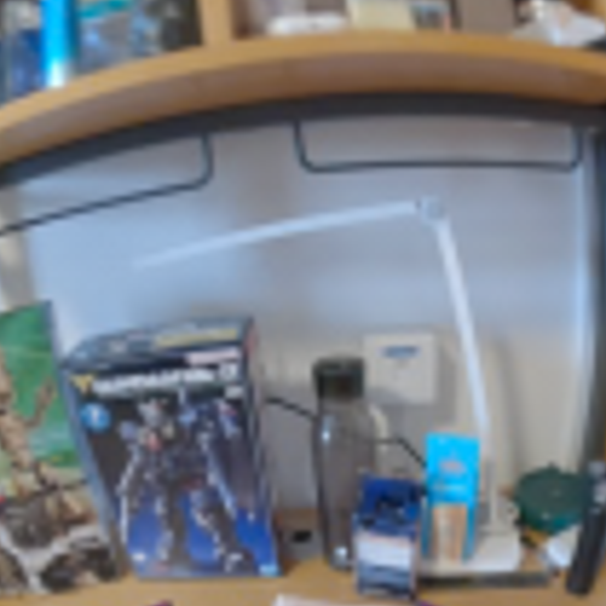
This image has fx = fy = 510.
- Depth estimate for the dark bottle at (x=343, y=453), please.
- Approx. 515 mm.
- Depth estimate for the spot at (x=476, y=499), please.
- Approx. 487 mm.
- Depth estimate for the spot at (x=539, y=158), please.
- Approx. 595 mm.
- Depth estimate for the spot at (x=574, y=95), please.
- Approx. 416 mm.
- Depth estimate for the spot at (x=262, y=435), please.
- Approx. 506 mm.
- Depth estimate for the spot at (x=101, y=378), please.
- Approx. 472 mm.
